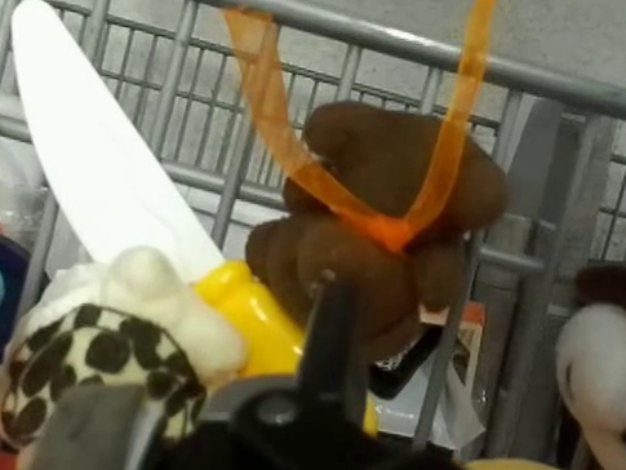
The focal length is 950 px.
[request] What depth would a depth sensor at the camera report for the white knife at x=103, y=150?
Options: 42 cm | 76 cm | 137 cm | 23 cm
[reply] 23 cm
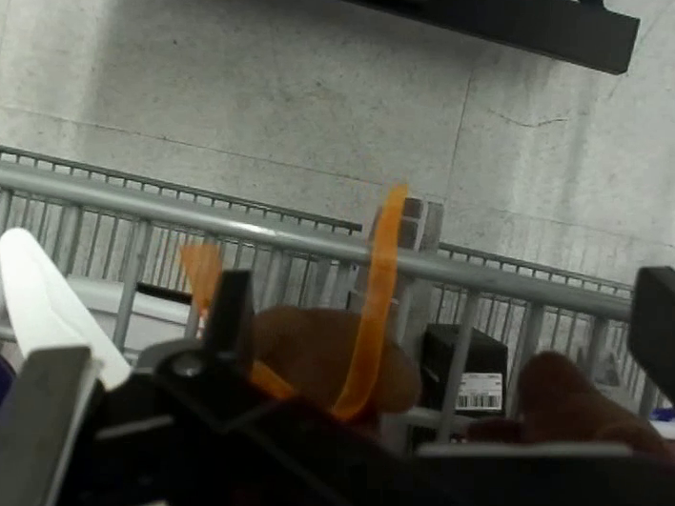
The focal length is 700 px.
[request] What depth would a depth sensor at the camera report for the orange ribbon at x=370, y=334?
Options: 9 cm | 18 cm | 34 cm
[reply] 18 cm
